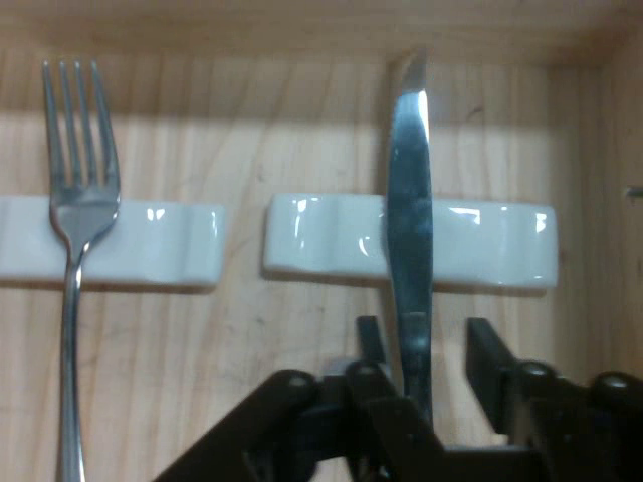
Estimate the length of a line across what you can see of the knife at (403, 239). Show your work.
Actual span ≈ 1.8 cm
Edges: (385, 239), (432, 239)
Span in pixels = 432 - 385 = 47 px
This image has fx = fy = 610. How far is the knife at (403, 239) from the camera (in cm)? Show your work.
Distance = focal length · actual span / span in pixels = 610 · 1.8 / 47 = 23.4 cm
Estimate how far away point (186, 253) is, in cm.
23.0
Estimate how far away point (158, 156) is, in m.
0.244
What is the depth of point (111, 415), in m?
0.223
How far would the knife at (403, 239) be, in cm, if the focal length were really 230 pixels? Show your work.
Distance = focal length · actual span / span in pixels = 230 · 1.8 / 47 = 8.8 cm
